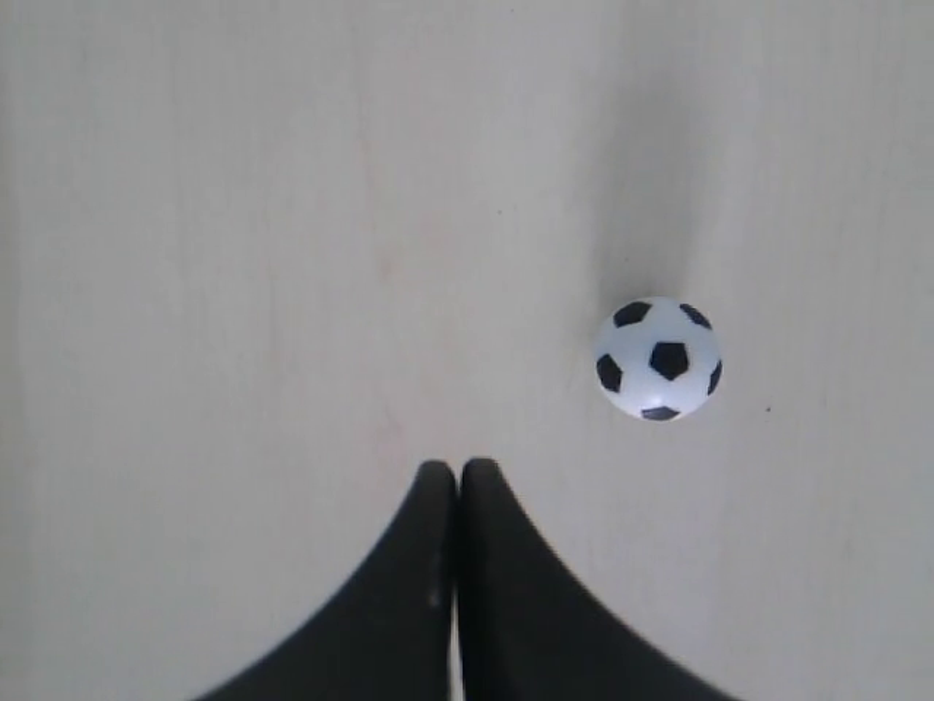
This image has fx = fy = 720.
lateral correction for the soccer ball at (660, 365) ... right
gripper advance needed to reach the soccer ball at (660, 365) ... 7 cm
